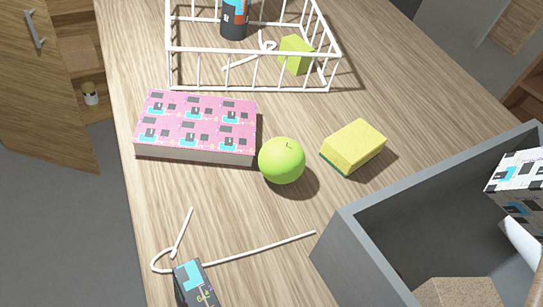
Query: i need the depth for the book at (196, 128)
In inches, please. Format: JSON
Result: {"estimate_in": 21.1}
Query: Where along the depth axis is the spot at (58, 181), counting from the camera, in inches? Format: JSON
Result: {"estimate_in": 58.3}
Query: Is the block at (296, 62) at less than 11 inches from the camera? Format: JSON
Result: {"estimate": false}
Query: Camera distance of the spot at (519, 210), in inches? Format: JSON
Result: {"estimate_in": 15.8}
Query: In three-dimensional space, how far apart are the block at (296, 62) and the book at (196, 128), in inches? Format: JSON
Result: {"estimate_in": 10.5}
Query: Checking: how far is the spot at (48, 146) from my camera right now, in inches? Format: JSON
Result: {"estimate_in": 56.8}
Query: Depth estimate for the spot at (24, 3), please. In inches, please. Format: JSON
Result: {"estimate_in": 37.5}
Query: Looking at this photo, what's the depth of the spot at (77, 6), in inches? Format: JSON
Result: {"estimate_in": 51.9}
